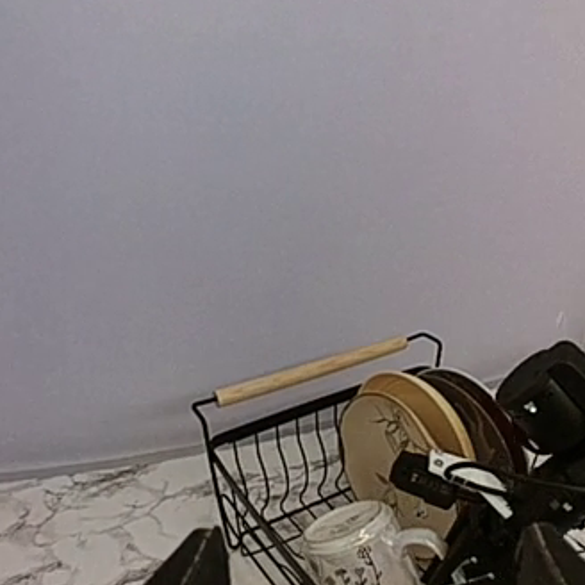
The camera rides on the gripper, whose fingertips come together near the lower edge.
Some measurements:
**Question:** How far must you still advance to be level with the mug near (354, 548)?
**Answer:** 24.0 centimeters more.

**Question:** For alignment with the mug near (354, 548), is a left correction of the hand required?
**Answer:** Yes

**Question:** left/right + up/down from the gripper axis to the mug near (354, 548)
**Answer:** Move 1.3 centimeters to the left and 31.3 centimeters down.

